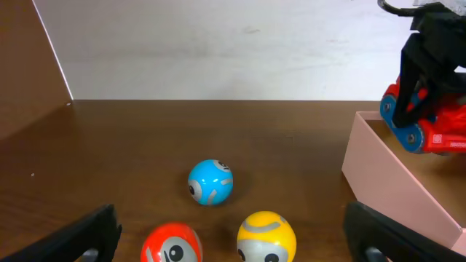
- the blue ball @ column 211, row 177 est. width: 6 centimeters
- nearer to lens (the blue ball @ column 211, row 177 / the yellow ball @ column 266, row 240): the yellow ball
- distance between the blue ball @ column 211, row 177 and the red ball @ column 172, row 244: 10 centimeters
